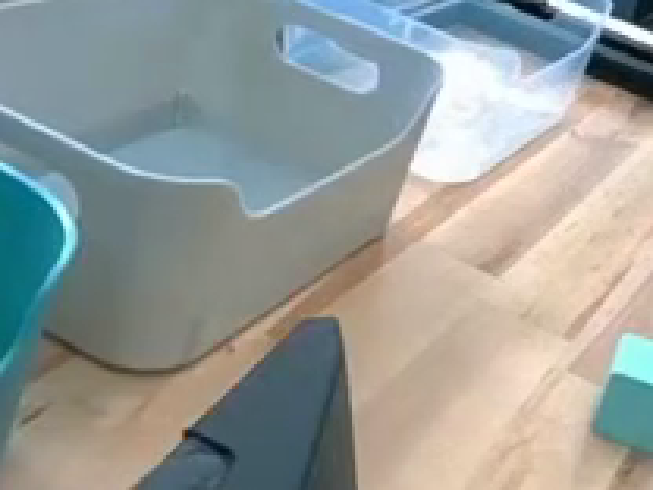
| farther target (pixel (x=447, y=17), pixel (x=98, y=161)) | pixel (x=447, y=17) |
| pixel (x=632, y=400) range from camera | 36.5cm |
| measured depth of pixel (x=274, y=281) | 39.7cm |
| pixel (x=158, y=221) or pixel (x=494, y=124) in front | pixel (x=158, y=221) |
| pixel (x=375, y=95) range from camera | 48.1cm |
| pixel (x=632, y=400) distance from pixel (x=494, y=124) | 22.2cm |
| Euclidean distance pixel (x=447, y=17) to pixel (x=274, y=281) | 38.4cm |
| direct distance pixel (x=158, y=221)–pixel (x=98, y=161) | 2.5cm |
